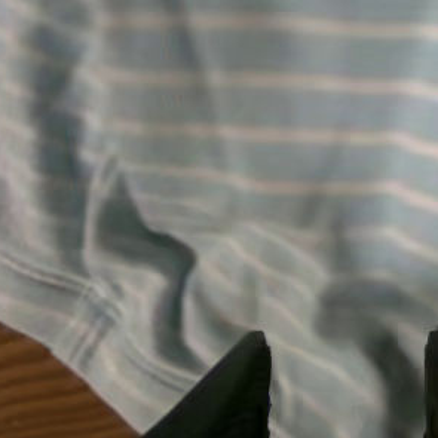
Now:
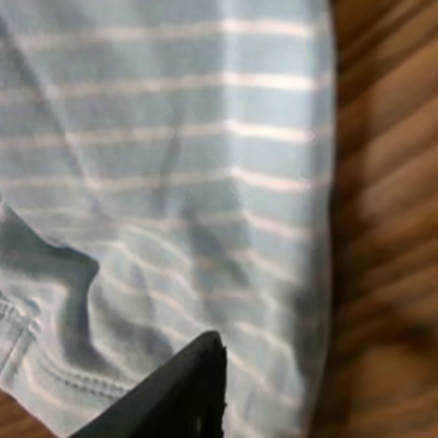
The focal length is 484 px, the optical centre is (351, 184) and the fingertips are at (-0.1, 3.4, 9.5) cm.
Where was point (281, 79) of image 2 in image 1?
out of view
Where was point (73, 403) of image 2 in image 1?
[158, 399]
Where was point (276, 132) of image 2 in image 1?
out of view
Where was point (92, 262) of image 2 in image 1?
[190, 252]
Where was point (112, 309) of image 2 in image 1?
[213, 307]
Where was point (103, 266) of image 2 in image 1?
[204, 259]
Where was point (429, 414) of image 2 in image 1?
out of view
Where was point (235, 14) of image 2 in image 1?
out of view
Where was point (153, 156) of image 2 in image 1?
[310, 161]
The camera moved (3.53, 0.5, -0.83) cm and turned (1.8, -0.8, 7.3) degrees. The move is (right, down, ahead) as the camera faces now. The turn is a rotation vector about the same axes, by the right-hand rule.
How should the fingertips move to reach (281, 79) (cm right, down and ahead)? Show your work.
Same point in image 1: out of view, so can't triangulate
Estimated depth ≈ 9.7 cm
Right of the camera = (x - centre x) × depth / focal length = (281 - 351) × 9.7 / 484 = -1.4 cm
Down from the camera = (y - centre y) × depth / focal length = (79 - 184) × 9.7 / 484 = -2.1 cm
Offset = (right, down, depth) - fingertips = (-1.4, -2.1, 9.7) - (-0.1, 3.4, 9.5) = (-1.3, -5.5, 0.2) cm
Is that point where the fingertips would close? no
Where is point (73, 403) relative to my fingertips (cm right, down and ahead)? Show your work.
Same point in image 1: (158, 399)
Lens distortion: small
Without the rotation = (158, 399) rotated by (-1.8, 0.8, -7.3) degrees = (193, 439)
Parallax in x = 193 - 73 = 120 px
Pixels from centre = 193 - 351 = -158 px
Depth = (focal length × move right - pixels from centre × move ahead) / parallax = (484 × 3.53 - (-158) × (-0.83)) / 120 = (1708.52 - 131.14) / 120 = 1577.38 / 120 = 13.1 cm
Right of the camera = (x - centre x) × depth / focal length = (73 - 351) × 13.1 / 484 = -7.5 cm
Down from the camera = (y - centre y) × depth / focal length = (403 - 184) × 13.1 / 484 = 5.9 cm
Offset = (right, down, depth) - fingertips = (-7.5, 5.9, 13.1) - (-0.1, 3.4, 9.5) = (-7.4, 2.5, 3.6) cm
Is that point where the fingertips would close? no
